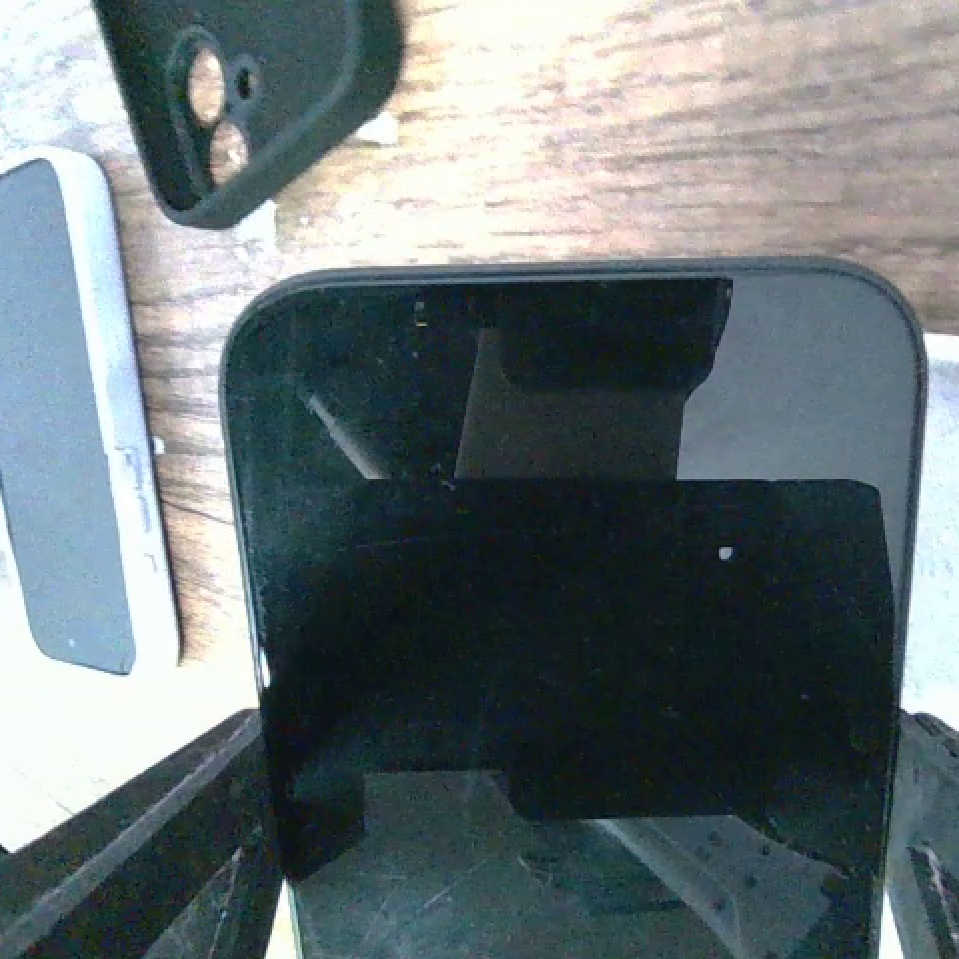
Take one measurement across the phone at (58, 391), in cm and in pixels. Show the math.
Actual span ≈ 14.8 cm
Endpoints: (22, 155), (101, 671)
Span in pixels = √((101 - 22)² + (671 - 155)²) = 522 px
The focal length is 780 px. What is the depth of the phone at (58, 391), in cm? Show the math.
Depth = focal length × actual span / span in pixels = 780 × 14.8 / 522 = 22.1 cm
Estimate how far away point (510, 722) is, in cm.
8.6
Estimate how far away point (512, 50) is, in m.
0.135
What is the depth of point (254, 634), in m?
0.085
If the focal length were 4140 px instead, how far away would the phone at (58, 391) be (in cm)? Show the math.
Depth = focal length × actual span / span in pixels = 4140 × 14.8 / 522 = 117.4 cm
